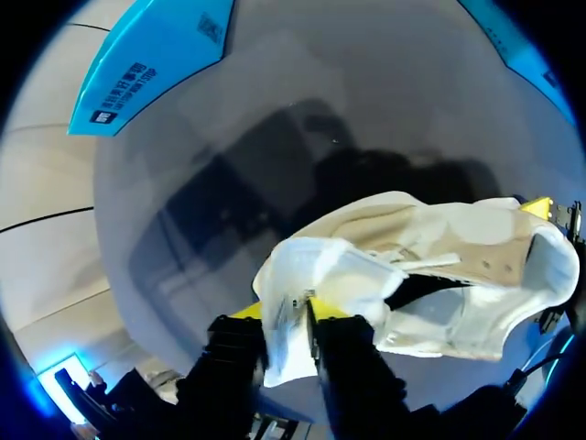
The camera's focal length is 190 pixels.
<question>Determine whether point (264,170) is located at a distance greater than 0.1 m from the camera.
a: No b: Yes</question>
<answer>b</answer>
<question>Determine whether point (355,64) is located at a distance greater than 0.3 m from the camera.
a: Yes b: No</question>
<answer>b</answer>
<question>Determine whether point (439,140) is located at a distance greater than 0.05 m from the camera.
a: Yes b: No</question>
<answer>a</answer>
